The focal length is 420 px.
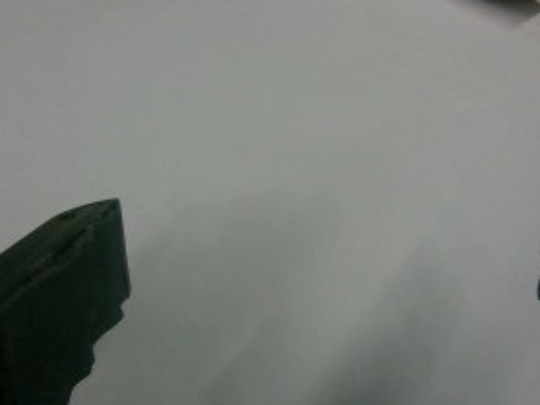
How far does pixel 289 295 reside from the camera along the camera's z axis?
14.4 cm

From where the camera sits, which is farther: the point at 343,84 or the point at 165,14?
the point at 165,14

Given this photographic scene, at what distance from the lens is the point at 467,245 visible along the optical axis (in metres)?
0.15

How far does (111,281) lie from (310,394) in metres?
0.07

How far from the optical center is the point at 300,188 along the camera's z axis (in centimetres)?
16.8

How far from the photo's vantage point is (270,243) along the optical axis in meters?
0.15

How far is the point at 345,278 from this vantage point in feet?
0.48

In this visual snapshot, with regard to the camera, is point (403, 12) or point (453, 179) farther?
point (403, 12)

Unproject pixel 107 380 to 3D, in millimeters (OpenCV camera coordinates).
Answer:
(-49, 54, 130)

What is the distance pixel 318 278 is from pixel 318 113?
80 mm

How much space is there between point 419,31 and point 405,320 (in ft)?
0.53

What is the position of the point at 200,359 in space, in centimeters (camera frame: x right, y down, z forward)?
(-2.2, 4.9, 13.3)

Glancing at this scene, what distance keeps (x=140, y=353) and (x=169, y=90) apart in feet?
0.39

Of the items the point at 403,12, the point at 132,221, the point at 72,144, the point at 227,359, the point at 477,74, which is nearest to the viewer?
the point at 227,359

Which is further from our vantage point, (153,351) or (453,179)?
(453,179)

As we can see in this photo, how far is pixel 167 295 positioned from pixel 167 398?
0.03 metres

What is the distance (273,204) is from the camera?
0.540ft

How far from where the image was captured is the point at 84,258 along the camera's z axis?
0.07 metres

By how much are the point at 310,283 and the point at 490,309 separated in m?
0.06

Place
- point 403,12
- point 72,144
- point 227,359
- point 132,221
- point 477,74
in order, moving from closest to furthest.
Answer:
1. point 227,359
2. point 132,221
3. point 72,144
4. point 477,74
5. point 403,12

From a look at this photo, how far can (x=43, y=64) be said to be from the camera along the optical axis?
0.21m

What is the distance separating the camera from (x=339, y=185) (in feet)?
0.55

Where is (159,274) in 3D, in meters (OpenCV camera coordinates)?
(-0.038, 0.025, 0.149)
